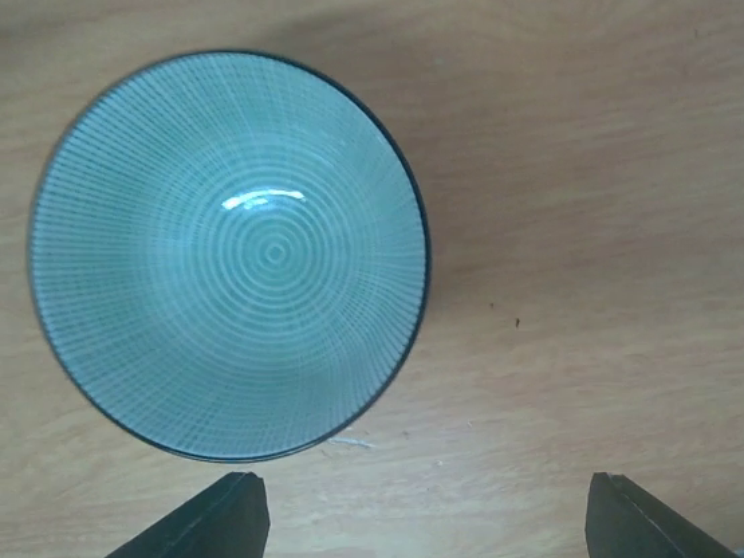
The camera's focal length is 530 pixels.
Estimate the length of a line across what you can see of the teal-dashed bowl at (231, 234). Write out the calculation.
True span ≈ 11.5 cm
Edges: (229, 51), (229, 460)
Apparent span = 460 - 51 = 409 px
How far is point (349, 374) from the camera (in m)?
0.17
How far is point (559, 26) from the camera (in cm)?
19.2
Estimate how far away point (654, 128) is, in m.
0.19
